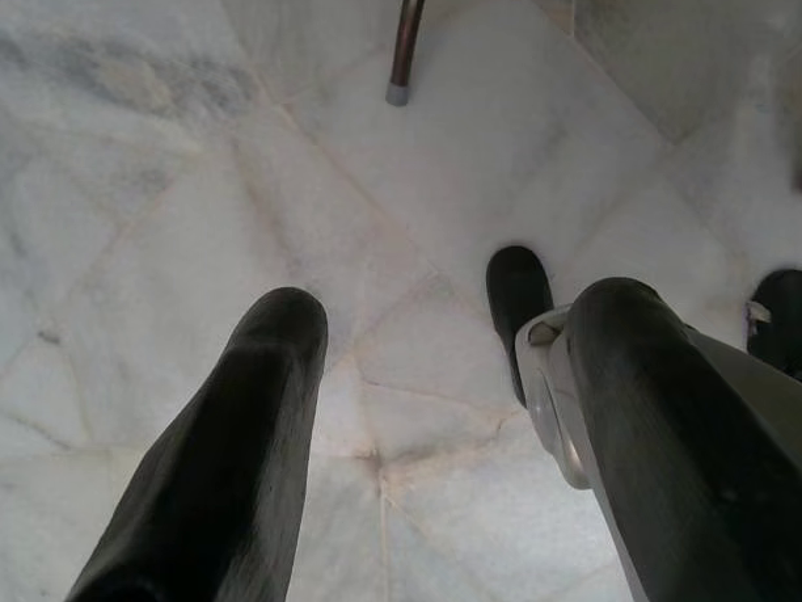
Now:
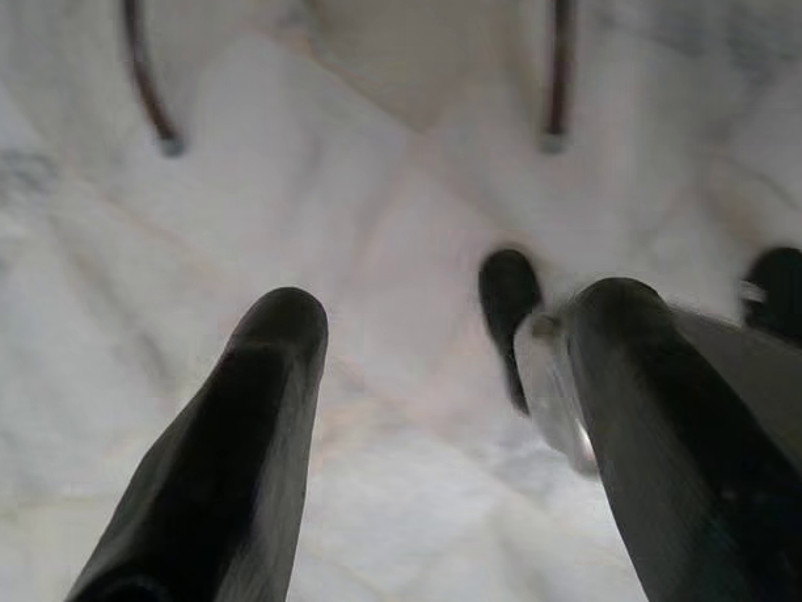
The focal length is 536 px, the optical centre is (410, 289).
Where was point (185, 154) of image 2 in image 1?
[405, 105]
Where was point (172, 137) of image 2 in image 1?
[405, 84]
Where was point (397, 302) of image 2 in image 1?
hidden
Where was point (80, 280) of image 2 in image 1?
[248, 214]
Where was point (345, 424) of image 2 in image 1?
[514, 426]
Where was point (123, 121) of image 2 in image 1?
[346, 54]
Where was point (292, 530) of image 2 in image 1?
on the gripper
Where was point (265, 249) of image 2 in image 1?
[473, 226]
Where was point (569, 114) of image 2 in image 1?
out of view
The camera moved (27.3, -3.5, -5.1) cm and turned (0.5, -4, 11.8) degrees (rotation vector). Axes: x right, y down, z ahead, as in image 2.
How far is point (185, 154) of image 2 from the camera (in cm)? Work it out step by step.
Match in image 1: (405, 105)
Lens distortion: small
With the camera's turn undone = (405, 105) rotated by (-0.5, 4, -11.8) degrees = (405, 111)
Shift in x = 405 − 185 = 220 px
Pixels from centre = 405 − 410 = -5 px
Depth = (focal length × move right − pixels from centre × move ahead) ÷ shift = (536 × 27.3 − (-5) × (-5.1)) ÷ 220 = (14632.8 − 25.5) ÷ 220 = 14607.3 ÷ 220 = 66.4 cm
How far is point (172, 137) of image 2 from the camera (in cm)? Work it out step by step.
Match in image 1: (405, 84)
Lens distortion: small
With the camera's turn undone = (405, 84) rotated by (-0.5, 4, -11.8) degrees = (401, 91)
Shift in x = 401 − 172 = 229 px
Pixels from centre = 401 − 410 = -9 px
Depth = (focal length × move right − pixels from centre × move ahead) ÷ shift = (536 × 27.3 − (-9) × (-5.1)) ÷ 229 = (14632.8 − 45.9) ÷ 229 = 14586.9 ÷ 229 = 63.7 cm
